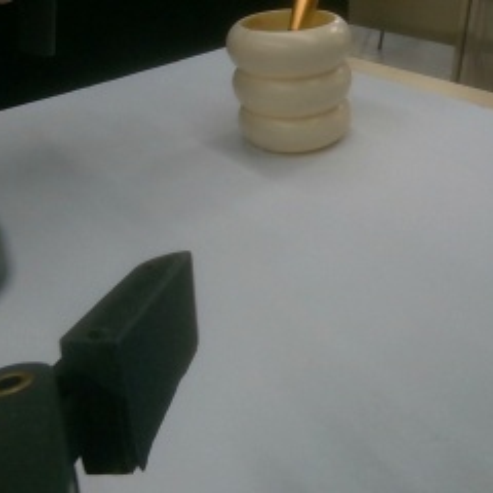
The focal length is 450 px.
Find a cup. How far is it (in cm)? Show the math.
Position in the image: (292, 74)
Endpoints: (233, 80), (350, 80)
Span in pixels = 350 - 233 = 117 px
True span ~ 9.8 cm
Distance = focal length * true span / span in pixels = 450 * 9.8 / 117 = 37.7 cm
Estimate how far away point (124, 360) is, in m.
0.068
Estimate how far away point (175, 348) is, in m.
0.088
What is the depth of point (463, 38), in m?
1.665
